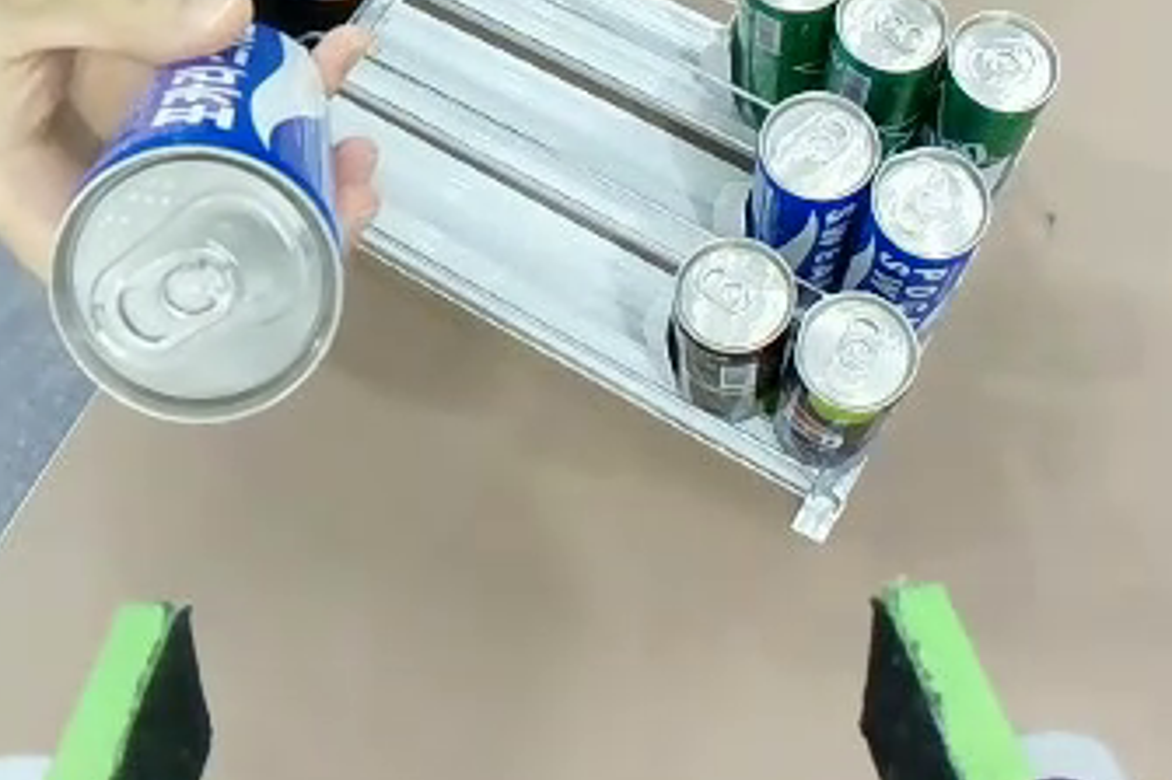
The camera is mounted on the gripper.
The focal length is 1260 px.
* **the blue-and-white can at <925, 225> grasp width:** 0.049 m.
